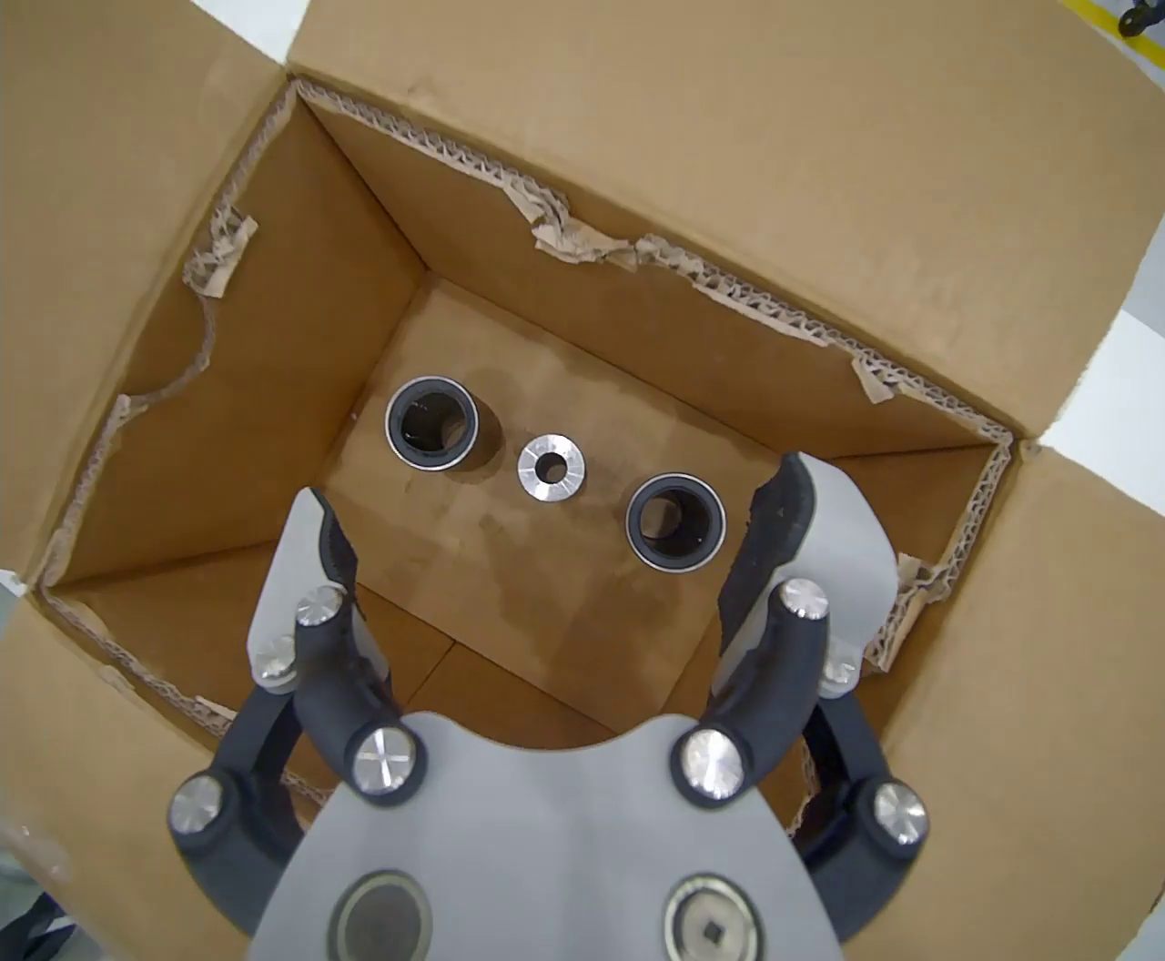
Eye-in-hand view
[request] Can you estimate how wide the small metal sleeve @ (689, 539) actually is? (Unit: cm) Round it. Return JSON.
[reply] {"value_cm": 5}
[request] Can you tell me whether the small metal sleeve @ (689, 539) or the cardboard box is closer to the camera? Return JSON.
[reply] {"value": "cardboard box"}
